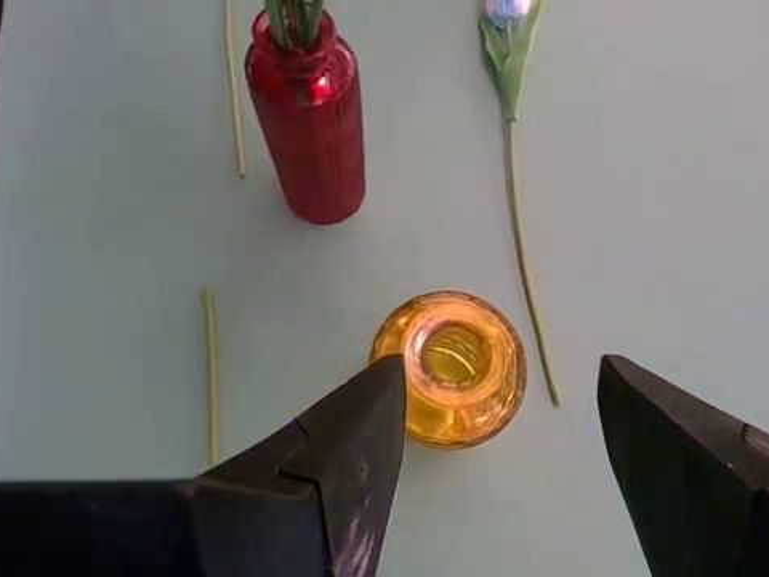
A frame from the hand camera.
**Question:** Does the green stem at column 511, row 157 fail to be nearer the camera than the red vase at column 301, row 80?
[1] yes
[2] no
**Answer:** 1

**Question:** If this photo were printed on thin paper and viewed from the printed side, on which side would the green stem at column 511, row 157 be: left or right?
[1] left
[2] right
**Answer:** 2

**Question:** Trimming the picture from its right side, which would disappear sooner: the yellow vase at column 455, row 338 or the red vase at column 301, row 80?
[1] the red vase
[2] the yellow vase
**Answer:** 2

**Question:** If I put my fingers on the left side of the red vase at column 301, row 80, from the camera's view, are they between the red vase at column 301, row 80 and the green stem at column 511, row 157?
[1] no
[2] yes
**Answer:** 1

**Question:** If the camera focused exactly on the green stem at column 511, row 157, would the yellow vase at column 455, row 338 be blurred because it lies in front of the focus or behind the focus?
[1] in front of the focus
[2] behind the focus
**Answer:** 1

